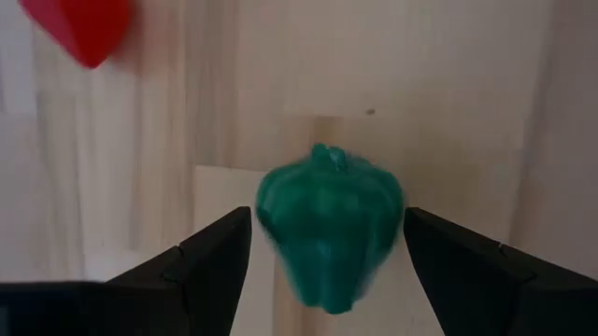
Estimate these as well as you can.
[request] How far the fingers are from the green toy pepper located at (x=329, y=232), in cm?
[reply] 1.9
